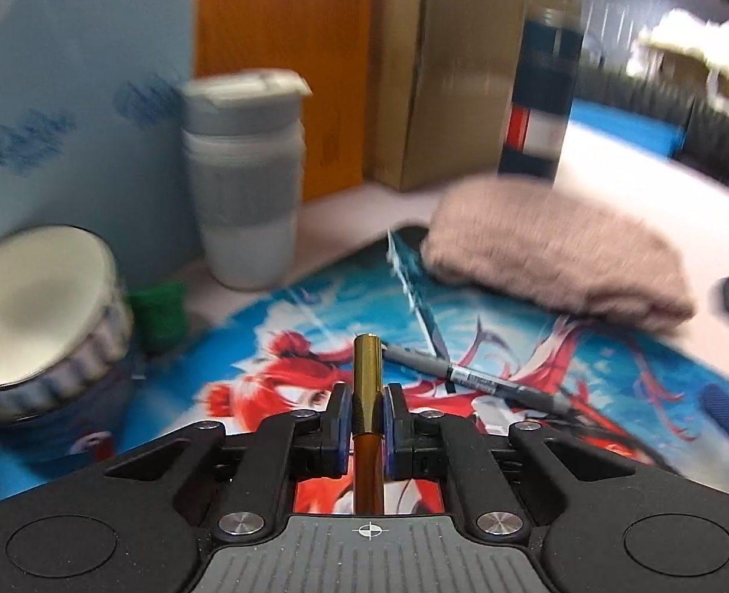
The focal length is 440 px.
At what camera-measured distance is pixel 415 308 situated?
0.317 metres

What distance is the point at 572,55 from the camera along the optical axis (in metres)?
0.363

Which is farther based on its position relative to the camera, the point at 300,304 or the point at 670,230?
the point at 670,230

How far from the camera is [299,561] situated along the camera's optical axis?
0.175 ft

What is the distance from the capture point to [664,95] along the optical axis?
107.2 cm

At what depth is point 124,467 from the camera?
0.074 meters

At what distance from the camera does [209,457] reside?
8.2 centimetres

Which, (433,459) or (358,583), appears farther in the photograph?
(433,459)

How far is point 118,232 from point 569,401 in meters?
0.316

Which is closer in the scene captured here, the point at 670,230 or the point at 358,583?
the point at 358,583

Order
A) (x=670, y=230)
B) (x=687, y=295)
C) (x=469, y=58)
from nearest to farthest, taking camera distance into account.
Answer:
(x=687, y=295), (x=469, y=58), (x=670, y=230)

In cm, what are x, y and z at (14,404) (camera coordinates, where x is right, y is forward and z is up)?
(-15.5, 14.6, -4.8)

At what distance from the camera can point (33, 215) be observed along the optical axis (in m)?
0.205

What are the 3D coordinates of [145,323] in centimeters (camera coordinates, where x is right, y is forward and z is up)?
(-13.2, 24.2, -1.6)

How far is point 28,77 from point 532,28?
428 mm

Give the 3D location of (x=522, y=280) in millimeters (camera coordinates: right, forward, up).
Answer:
(122, 327, 12)

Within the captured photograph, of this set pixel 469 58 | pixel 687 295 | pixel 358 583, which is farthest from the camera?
pixel 469 58

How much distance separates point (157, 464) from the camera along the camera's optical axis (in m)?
0.080

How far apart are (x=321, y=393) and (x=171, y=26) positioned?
0.835 feet

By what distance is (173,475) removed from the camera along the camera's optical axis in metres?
0.072

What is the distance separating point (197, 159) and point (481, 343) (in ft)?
0.742

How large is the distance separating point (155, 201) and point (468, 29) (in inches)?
14.24

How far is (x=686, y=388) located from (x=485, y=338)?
0.166 m
